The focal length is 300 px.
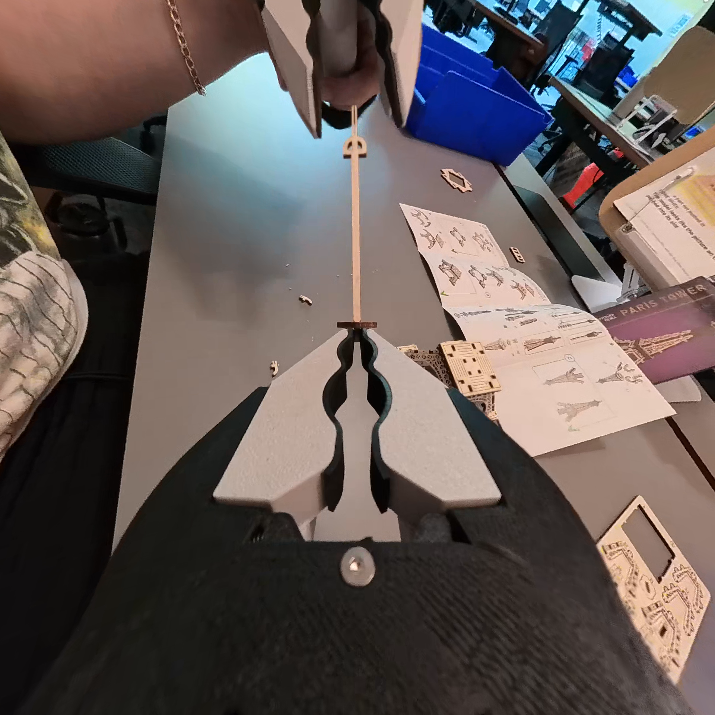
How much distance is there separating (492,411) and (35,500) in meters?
0.326

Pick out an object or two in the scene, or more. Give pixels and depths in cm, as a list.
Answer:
- grey table (232, 251): 25.9 cm
- purple box (665, 329): 31.2 cm
- instruction sheet (542, 348): 31.0 cm
- thin wooden spire (355, 232): 14.8 cm

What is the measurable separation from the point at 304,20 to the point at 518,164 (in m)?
0.757

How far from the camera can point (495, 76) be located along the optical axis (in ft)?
2.210

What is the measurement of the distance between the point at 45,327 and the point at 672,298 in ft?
1.816

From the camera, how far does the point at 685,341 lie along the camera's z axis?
0.994 ft

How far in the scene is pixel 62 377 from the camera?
0.213 meters

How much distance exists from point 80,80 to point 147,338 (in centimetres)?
21.5

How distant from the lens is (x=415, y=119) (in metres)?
0.522

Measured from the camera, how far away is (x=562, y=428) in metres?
0.273

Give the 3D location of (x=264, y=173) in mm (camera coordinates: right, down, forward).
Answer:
(-101, -201, 328)

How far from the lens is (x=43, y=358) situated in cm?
18.7

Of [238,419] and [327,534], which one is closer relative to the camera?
[238,419]

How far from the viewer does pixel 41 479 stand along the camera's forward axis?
0.590 ft

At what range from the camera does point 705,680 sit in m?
0.228

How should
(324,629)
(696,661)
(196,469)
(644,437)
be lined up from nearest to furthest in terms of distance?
(324,629) → (196,469) → (696,661) → (644,437)

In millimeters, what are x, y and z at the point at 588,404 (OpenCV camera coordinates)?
(218, 45, 284)

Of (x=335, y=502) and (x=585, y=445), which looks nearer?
(x=335, y=502)
